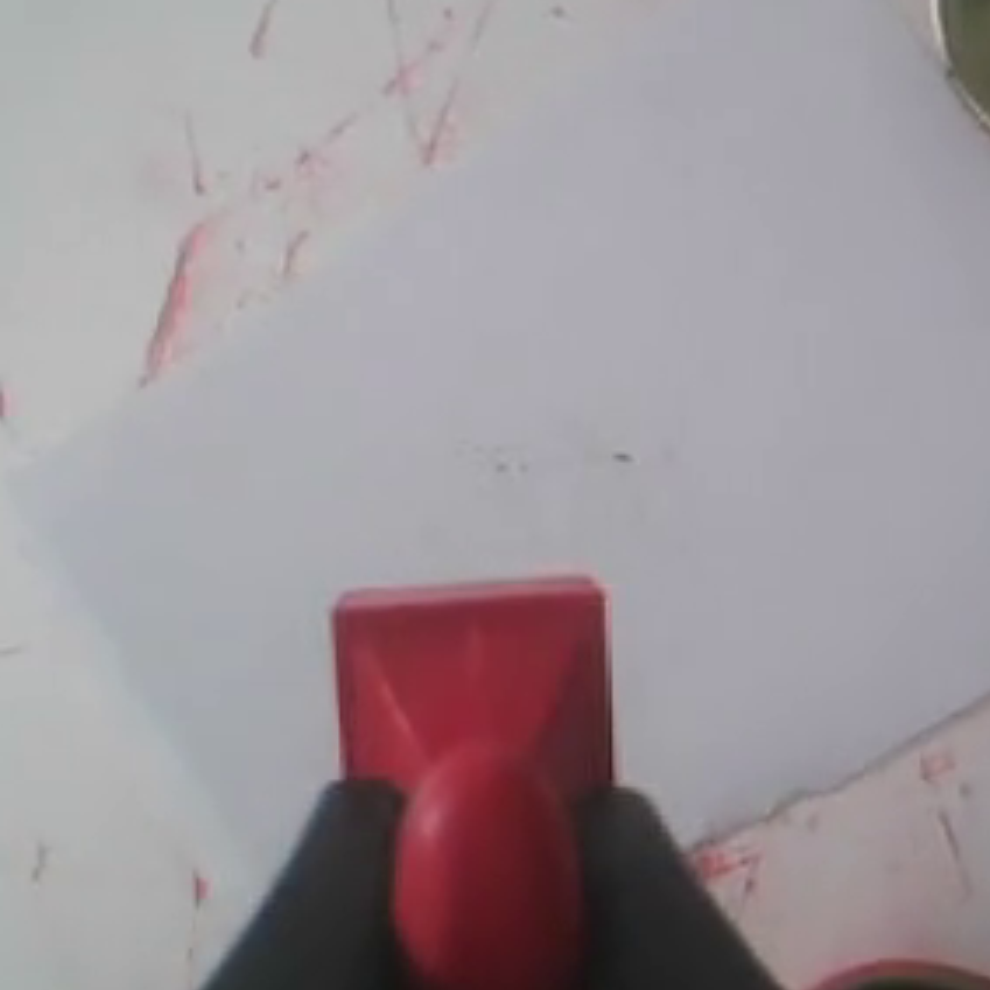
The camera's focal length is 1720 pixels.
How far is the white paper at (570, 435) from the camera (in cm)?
25.1
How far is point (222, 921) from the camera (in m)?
0.249
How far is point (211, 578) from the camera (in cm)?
25.6
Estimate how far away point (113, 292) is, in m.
0.265
